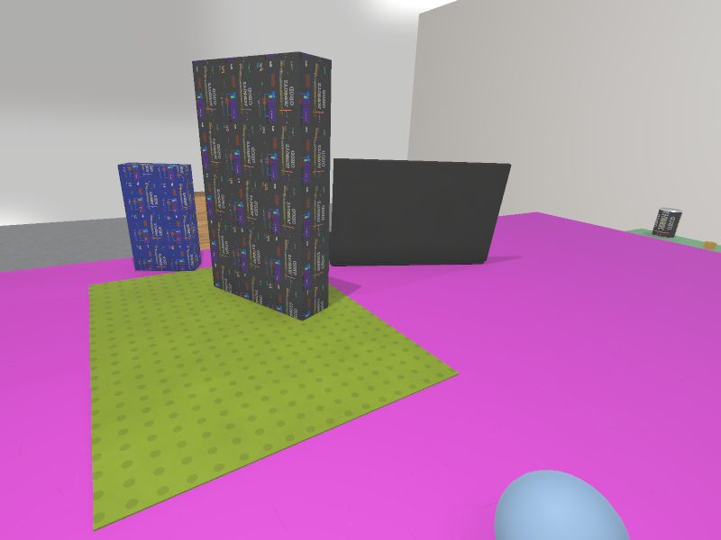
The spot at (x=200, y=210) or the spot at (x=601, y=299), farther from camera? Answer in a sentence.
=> Looking at the spot at (x=200, y=210) and the spot at (x=601, y=299), the one further back is the spot at (x=200, y=210).
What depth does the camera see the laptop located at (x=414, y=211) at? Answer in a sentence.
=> The range from the camera to the laptop located at (x=414, y=211) is 67.1 centimeters.
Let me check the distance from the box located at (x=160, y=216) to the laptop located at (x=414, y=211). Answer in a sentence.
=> Going straight from the box located at (x=160, y=216) to the laptop located at (x=414, y=211) covers 41.4 centimeters.
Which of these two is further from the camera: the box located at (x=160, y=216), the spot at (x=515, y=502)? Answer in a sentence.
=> Checking the box located at (x=160, y=216) against the spot at (x=515, y=502), the farther from the camera turns out to be the box located at (x=160, y=216).
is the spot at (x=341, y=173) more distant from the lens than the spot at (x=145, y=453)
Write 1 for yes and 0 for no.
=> 1
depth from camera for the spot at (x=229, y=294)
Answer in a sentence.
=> The scene depth at the spot at (x=229, y=294) is 56.7 centimeters.
